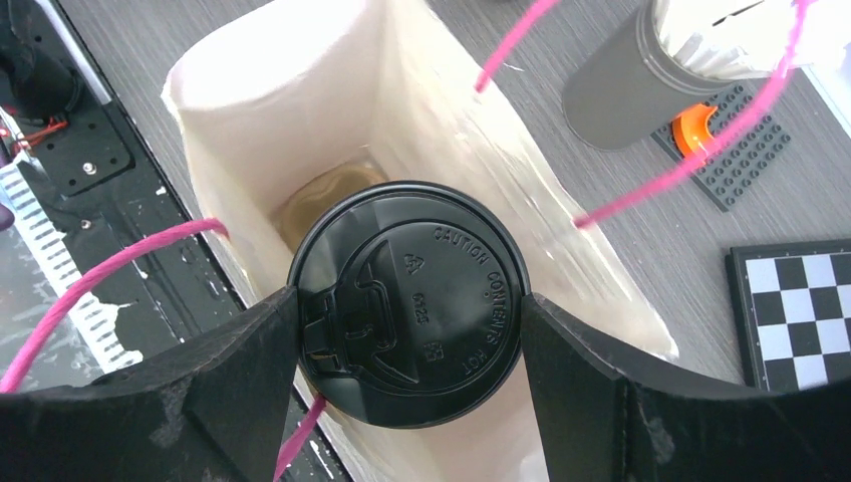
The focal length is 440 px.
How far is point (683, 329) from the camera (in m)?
0.470
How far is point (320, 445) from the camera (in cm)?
40.7
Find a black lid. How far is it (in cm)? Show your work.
Pixel: (408, 276)
Edge pixels: (395, 183), (429, 425)
Size in pixels = √((429 − 395)² + (425 − 183)²) = 244 px
Real size ≈ 8.2 cm
Depth = focal length × real size / size in pixels = 440 × 8.2 / 244 = 14.8 cm
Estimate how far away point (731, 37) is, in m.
0.275
